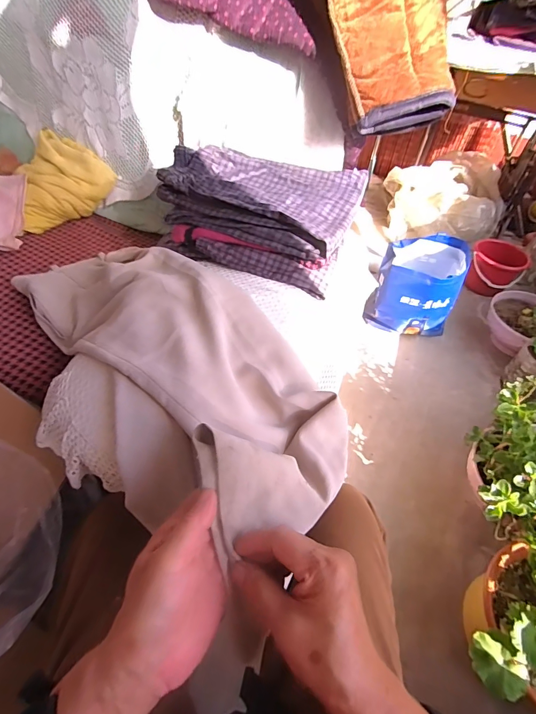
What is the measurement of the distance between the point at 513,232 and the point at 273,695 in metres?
2.474

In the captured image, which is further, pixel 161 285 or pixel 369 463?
pixel 369 463

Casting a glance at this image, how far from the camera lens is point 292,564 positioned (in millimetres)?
258

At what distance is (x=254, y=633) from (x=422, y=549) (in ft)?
2.449

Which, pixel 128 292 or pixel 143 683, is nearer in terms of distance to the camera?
pixel 143 683

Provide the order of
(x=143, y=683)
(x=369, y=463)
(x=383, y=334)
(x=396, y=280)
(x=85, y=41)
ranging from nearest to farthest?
1. (x=143, y=683)
2. (x=85, y=41)
3. (x=369, y=463)
4. (x=396, y=280)
5. (x=383, y=334)

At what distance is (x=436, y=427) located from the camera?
1.144m

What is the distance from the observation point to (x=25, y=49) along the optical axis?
76.5 cm

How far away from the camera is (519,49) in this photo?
1445 mm

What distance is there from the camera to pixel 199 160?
2.112ft

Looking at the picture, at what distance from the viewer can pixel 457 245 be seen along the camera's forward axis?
1.302 metres

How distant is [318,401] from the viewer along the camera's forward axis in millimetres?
410

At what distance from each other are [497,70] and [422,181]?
20.73 inches

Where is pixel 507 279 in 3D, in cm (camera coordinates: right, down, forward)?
(102.5, -33.1, 157.3)

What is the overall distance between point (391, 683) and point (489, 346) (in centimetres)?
146.4

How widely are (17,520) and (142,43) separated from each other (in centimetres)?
82.0

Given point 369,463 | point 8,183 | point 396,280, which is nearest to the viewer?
point 8,183

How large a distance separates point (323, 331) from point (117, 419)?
1.065m

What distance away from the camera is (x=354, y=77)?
547mm

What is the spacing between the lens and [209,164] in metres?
0.644

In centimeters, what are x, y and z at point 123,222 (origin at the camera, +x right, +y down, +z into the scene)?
(-35.7, -33.2, 90.6)

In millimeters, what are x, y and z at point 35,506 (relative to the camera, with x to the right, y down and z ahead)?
(-295, 189, 465)

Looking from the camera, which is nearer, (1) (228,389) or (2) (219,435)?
(2) (219,435)
